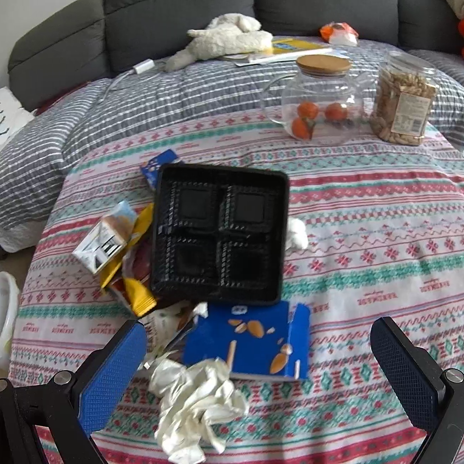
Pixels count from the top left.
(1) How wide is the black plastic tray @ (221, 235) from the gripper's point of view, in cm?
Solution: 11.6 centimeters.
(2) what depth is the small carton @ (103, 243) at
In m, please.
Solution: 0.207 meters.
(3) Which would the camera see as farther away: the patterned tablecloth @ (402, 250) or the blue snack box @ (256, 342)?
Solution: The patterned tablecloth.
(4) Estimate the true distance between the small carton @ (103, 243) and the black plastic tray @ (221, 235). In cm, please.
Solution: 11.1 centimeters.
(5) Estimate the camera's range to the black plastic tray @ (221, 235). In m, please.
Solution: 0.224 meters.
